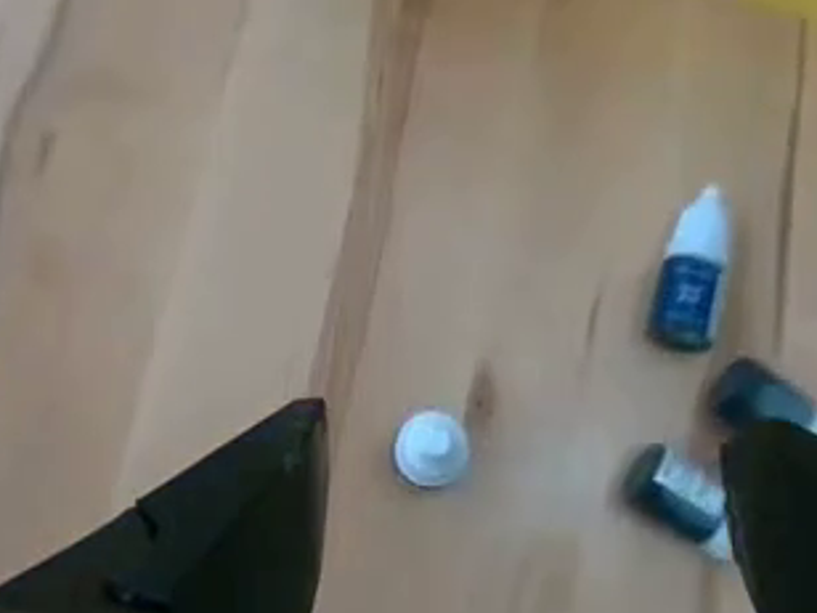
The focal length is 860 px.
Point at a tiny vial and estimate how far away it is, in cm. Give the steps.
Pixel: (672, 492)
Edge pixels: (671, 529), (705, 472)
Apparent size = √((705 − 671)² + (529 − 472)²) = 66 px
Real size ≈ 1.7 cm
Depth = focal length × real size / apparent size = 860 × 1.7 / 66 = 22.2 cm
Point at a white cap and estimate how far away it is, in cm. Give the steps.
Pixel: (431, 447)
Edge pixels: (431, 409), (431, 486)
Apparent size = 486 − 409 = 77 px
Real size ≈ 1.8 cm
Depth = focal length × real size / apparent size = 860 × 1.8 / 77 = 20.1 cm
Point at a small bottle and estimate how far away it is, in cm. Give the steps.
Pixel: (696, 258)
Edge pixels: (678, 350), (710, 186)
Apparent size = √((710 − 678)² + (350 − 186)²) = 167 px
Real size ≈ 5.0 cm
Depth = focal length × real size / apparent size = 860 × 5.0 / 167 = 25.7 cm
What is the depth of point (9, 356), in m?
0.231
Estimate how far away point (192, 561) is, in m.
0.064
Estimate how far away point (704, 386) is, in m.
0.247
